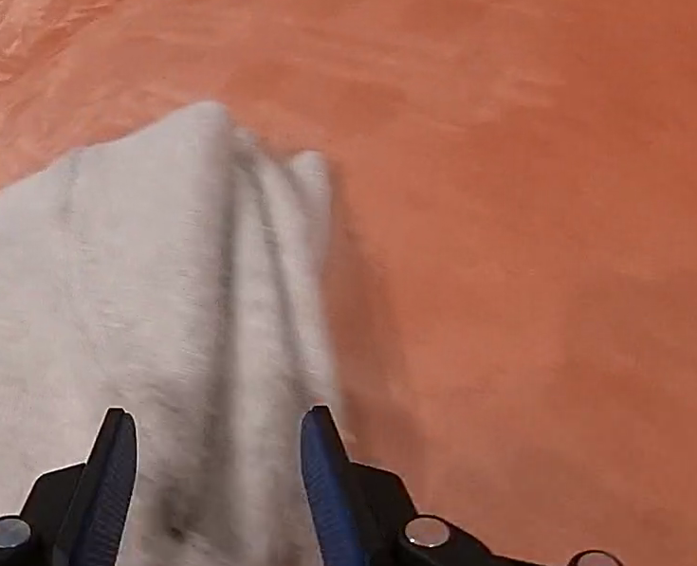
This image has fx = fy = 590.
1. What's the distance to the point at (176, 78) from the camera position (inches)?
approx. 15.4 in
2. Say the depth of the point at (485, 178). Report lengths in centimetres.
approx. 25.7 cm
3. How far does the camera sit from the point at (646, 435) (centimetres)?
approx. 17.8 cm
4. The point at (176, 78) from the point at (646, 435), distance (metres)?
approx. 0.369 m
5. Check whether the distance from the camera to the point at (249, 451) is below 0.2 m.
yep
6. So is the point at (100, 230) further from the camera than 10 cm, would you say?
yep
